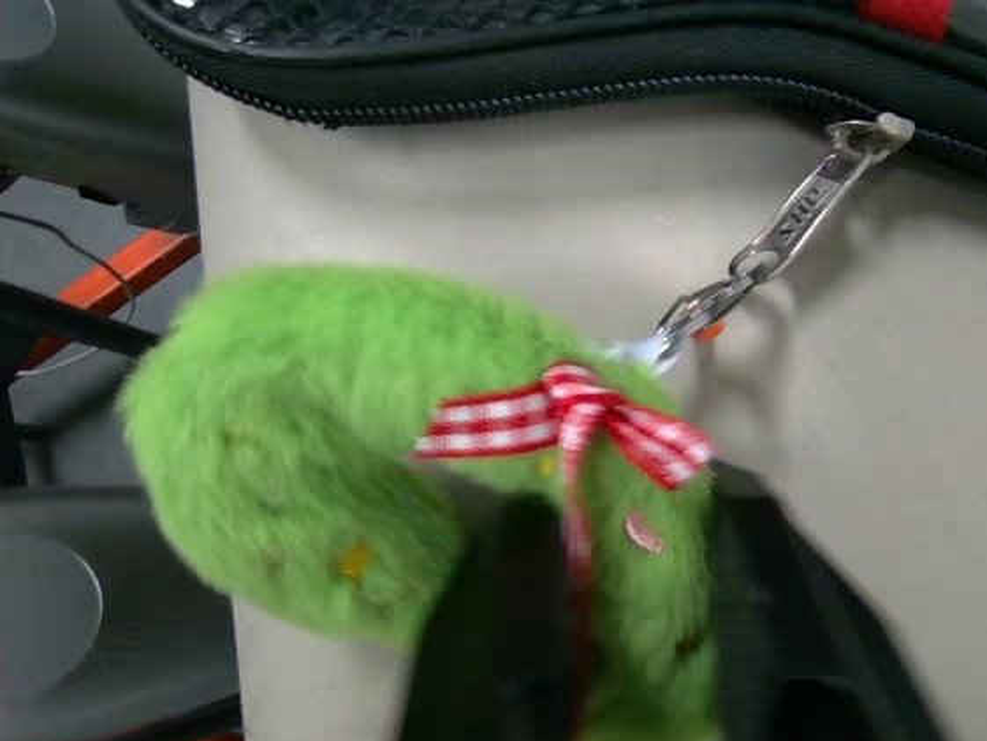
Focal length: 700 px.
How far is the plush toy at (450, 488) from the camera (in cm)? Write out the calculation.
True span ≈ 4.7 cm
Opposite edges: (382, 639), (533, 309)
Apparent span = √((533 − 382)² + (639 − 309)²) = 363 px
Distance from the camera = focal length × true span / apparent span = 700 × 4.7 / 363 = 9.1 cm
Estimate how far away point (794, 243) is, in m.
0.111
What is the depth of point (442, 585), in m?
0.077
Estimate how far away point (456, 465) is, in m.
0.082
